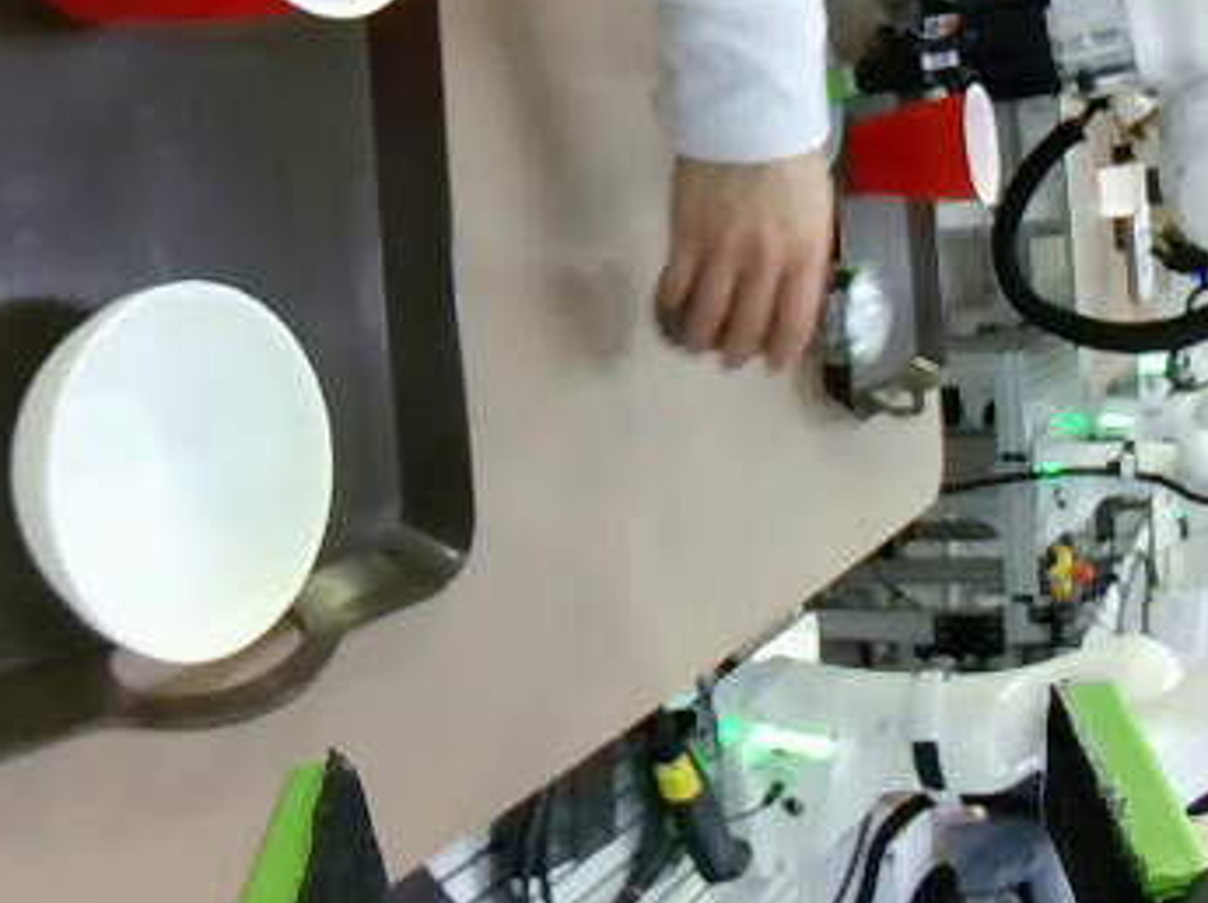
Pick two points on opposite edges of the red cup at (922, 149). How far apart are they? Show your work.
Actual size ≈ 8.2 cm
Edges: (922, 103), (922, 197)
Apparent size = 197 - 103 = 94 px
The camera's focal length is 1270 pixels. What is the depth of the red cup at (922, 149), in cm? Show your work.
Depth = focal length × actual size / apparent size = 1270 × 8.2 / 94 = 110.8 cm
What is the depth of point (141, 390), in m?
0.36
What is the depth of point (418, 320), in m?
0.53
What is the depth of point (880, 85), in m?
1.14
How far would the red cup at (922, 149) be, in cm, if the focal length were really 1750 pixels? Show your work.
Depth = focal length × actual size / apparent size = 1750 × 8.2 / 94 = 152.7 cm
